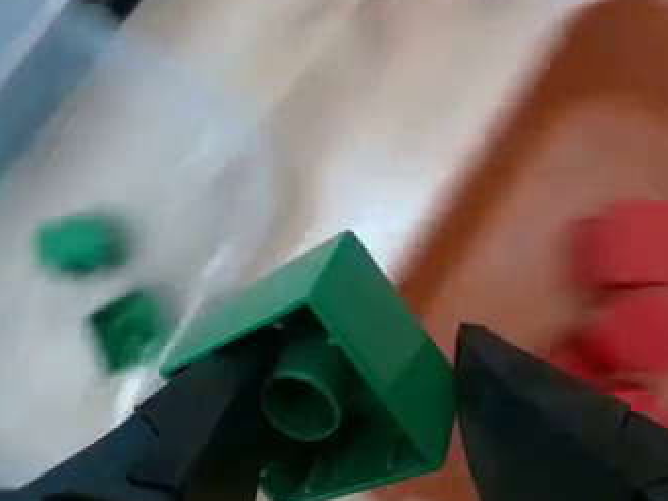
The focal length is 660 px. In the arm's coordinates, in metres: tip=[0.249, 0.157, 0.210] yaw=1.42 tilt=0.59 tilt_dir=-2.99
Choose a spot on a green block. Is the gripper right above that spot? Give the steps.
Green block: pixel (359, 341)
Going straight down, the gripper lands at: (356, 362)
Offset right in the image ≈ 0.003 m
Offset up in the image ≈ 0.001 m
Image right, in the arm's axes = (cos(yaw), sin(yaw)) = (cos(1.42), sin(1.42)) = (0.150, 0.989)
Image up, in the arm's axes = (-sin(yaw), cos(yaw)) = (-0.989, 0.150)
Move = offset right × image right + offset up × image up = 0.003 × (0.150, 0.989) + 0.001 × (-0.989, 0.150) = (-0.001, 0.003) m
Target = tip + move = (0.249, 0.157) + (-0.001, 0.003) = (0.248, 0.160) m
Length of the move = √((-0.001)² + 0.003²) = 0.003 m
Lined up (within 0.02 m)? 0.003 < 0.02, so yes
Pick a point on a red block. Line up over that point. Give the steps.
Red block: pixel (640, 241)
Going straight down, the gripper lands at: (356, 362)
Offset right in the image ≈ 0.088 m
Offset up in the image ≈ 0.047 m
Image right, in the arm's axes = (cos(yaw), sin(yaw)) = (cos(1.42), sin(1.42)) = (0.150, 0.989)
Image up, in the arm's axes = (-sin(yaw), cos(yaw)) = (-0.989, 0.150)
Move = offset right × image right + offset up × image up = 0.088 × (0.150, 0.989) + 0.047 × (-0.989, 0.150) = (-0.033, 0.094) m
Target = tip + move = (0.249, 0.157) + (-0.033, 0.094) = (0.216, 0.251) m
Length of the move = √((-0.033)² + 0.094²) = 0.100 m
Lined up already (within 0.02 m)? 0.100 ≥ 0.02, so no
